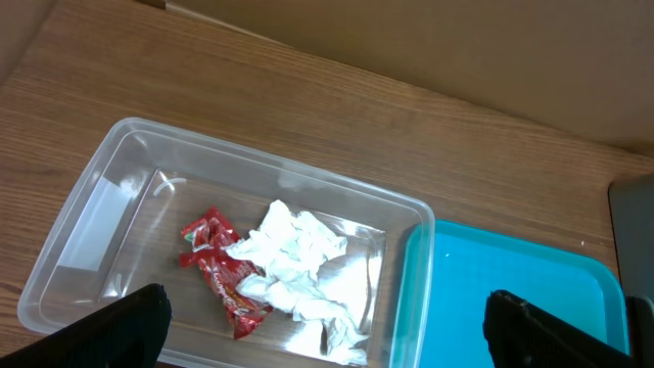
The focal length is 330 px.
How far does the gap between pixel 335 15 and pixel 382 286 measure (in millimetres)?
342

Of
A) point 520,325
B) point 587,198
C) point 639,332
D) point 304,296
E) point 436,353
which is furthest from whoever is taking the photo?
point 587,198

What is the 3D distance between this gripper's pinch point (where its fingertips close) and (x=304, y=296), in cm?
26.7

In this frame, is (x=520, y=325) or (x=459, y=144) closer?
(x=520, y=325)

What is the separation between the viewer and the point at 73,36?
0.43 meters

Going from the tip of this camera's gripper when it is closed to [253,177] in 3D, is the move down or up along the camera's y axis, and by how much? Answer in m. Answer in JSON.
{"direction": "up", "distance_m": 0.042}

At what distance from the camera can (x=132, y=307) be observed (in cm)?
7.8

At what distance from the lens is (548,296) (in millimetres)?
431

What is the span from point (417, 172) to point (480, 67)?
0.16m

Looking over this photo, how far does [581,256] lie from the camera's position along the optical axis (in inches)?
17.54

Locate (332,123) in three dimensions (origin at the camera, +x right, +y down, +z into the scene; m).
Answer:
(0.006, -0.086, 0.459)

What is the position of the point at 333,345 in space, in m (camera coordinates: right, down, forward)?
(0.005, 0.165, 0.343)

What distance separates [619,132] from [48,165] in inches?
30.45

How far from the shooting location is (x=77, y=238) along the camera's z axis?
295mm

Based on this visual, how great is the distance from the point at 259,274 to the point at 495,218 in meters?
0.33

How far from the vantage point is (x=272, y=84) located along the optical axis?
46.1 centimetres

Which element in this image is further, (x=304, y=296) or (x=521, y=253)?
(x=521, y=253)

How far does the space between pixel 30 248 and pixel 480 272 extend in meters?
0.52

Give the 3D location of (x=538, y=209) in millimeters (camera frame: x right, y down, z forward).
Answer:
(303, 34, 476)

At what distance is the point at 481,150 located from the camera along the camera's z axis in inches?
19.28

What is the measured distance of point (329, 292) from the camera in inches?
14.95

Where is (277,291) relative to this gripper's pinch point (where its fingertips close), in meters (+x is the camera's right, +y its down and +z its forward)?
(-0.051, 0.075, 0.245)

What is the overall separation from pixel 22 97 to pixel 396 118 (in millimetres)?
472

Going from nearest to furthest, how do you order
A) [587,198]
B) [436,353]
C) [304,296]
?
[304,296] < [436,353] < [587,198]

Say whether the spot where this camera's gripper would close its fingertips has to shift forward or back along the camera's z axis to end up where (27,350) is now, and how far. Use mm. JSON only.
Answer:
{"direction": "back", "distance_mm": 37}

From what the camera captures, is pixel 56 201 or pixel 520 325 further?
pixel 56 201

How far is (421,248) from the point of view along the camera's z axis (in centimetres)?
32.9
